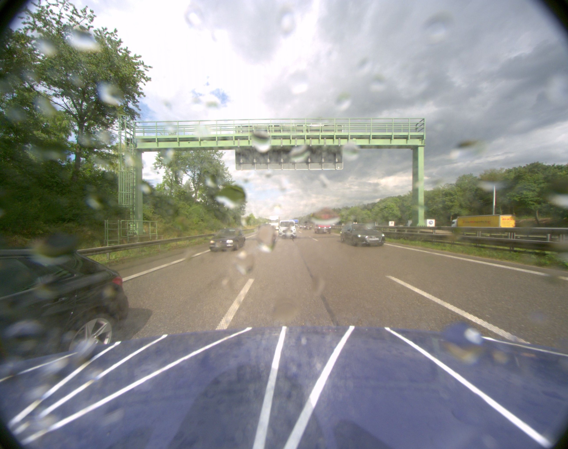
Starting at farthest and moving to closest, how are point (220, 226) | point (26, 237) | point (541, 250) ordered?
point (220, 226) → point (26, 237) → point (541, 250)

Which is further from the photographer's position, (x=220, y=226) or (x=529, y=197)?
(x=529, y=197)

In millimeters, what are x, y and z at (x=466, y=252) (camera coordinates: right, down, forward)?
(7801, 1121, 8583)

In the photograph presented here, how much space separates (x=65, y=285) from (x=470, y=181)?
100913 mm

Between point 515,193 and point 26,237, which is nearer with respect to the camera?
point 26,237

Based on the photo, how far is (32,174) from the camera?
11662 mm

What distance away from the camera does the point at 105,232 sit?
13.9 meters

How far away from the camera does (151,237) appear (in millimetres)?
15245

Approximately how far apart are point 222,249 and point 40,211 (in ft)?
32.3

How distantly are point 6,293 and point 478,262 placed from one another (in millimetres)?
11781

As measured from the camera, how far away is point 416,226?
1413 cm

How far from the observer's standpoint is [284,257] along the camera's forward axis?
10.0m

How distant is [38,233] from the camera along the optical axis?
9.83m

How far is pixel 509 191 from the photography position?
54.2 meters

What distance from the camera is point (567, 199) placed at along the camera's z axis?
3419cm

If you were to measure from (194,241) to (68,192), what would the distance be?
888 centimetres

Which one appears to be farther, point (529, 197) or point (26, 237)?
point (529, 197)

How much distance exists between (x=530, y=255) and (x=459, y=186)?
9524 cm

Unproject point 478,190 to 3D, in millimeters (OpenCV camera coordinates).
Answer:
(71169, -13403, 73432)

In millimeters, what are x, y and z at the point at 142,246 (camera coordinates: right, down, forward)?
(-8244, 1113, 11548)

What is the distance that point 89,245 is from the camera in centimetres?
1162

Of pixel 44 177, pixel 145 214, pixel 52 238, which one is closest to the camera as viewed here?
pixel 52 238

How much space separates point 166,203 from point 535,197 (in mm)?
74116
